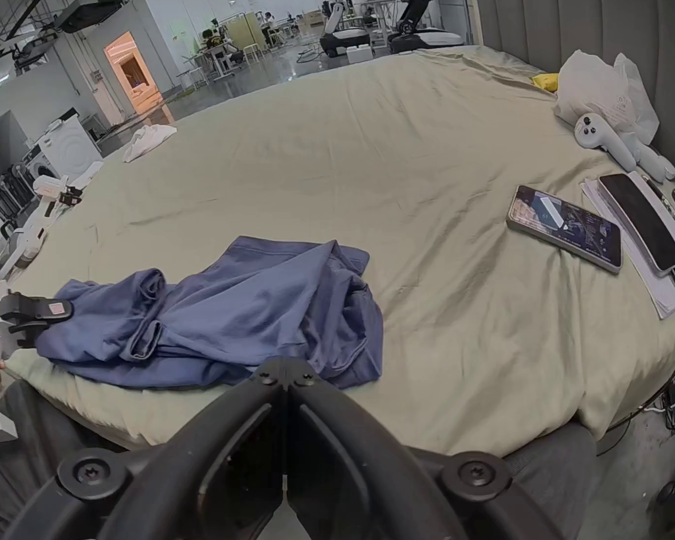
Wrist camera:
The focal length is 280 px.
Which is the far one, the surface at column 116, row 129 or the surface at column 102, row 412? the surface at column 116, row 129
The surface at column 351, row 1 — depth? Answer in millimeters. 2593 mm
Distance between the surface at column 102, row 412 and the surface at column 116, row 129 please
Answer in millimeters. 7654 mm
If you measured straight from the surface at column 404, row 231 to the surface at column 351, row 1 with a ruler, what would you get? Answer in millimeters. 4225 mm
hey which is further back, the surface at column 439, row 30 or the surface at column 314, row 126 the surface at column 439, row 30
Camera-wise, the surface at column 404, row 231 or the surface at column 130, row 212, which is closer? the surface at column 404, row 231
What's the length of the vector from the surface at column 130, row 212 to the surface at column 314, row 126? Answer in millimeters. 442 mm
